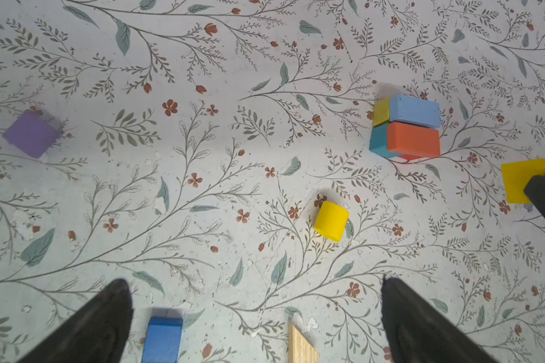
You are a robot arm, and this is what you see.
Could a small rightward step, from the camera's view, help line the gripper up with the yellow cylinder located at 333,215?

Yes.

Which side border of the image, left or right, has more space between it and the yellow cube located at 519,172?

Left.

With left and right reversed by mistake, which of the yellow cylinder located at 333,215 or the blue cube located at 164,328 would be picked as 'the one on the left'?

The yellow cylinder.

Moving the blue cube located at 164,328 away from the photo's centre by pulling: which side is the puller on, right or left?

Left.

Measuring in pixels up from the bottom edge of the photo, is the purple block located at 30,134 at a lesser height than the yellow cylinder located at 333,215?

No.

